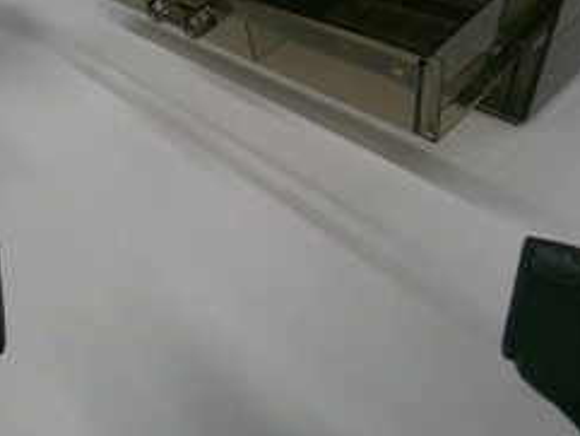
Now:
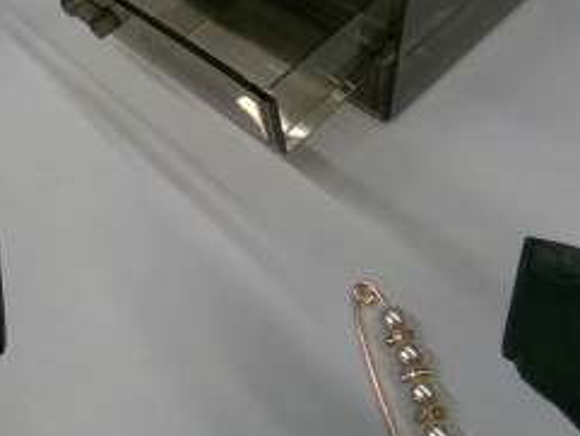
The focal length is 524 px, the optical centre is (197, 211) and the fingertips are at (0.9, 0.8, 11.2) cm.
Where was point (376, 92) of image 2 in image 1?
[509, 92]
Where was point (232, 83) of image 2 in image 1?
[380, 53]
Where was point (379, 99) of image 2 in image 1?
[510, 100]
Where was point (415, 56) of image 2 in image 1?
[564, 40]
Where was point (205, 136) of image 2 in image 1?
[307, 148]
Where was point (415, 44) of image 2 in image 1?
[567, 24]
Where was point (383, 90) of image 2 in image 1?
[520, 86]
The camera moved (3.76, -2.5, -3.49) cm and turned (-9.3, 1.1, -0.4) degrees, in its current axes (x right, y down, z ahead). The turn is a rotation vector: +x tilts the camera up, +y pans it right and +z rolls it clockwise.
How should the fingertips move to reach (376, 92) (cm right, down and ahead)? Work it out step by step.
Match in image 1: (509, 92)
Lens distortion: small
Corrected for the turn = (509, 92) rotated by (9.3, -1.1, 0.4) degrees = (512, 3)
Shift in x = 512 − 376 = 136 px
Pixels from centre = 512 − 197 = 315 px
Depth = (focal length × move right − pixels from centre × move ahead) ÷ shift = (524 × 3.76 − 315 × (-3.49)) ÷ 136 = (1970.24 − (-1099.35)) ÷ 136 = 3069.59 ÷ 136 = 22.6 cm
Right of the camera = (x − centre x) × depth ÷ focal length = (376 − 197) × 22.6 ÷ 524 = 7.7 cm
Down from the camera = (y − centre y) × depth ÷ focal length = (92 − 211) × 22.6 ÷ 524 = -5.1 cm
From the fingertips = (right, down, depth) − fingertips = (7.7, -5.1, 22.6) − (0.9, 0.8, 11.2) = (6.8, -5.9, 11.4) cm
Would closing now pinch that exact spot? no
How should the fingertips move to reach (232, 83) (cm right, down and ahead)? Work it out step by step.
Match in image 1: (380, 53)
Lens distortion: small
Corrected for the turn = (380, 53) rotated by (9.3, -1.1, 0.4) degrees = (382, -43)
Shift in x = 382 − 232 = 150 px
Pixels from centre = 382 − 197 = 185 px
Depth = (focal length × move right − pixels from centre × move ahead) ÷ shift = (524 × 3.76 − 185 × (-3.49)) ÷ 150 = (1970.24 − (-645.65)) ÷ 150 = 2615.89 ÷ 150 = 17.4 cm
Right of the camera = (x − centre x) × depth ÷ focal length = (232 − 197) × 17.4 ÷ 524 = 1.2 cm
Down from the camera = (y − centre y) × depth ÷ focal length = (83 − 211) × 17.4 ÷ 524 = -4.3 cm
From the fingertips = (right, down, depth) − fingertips = (1.2, -4.3, 17.4) − (0.9, 0.8, 11.2) = (0.3, -5.1, 6.2) cm
Would closing now pinch that exact spot? no
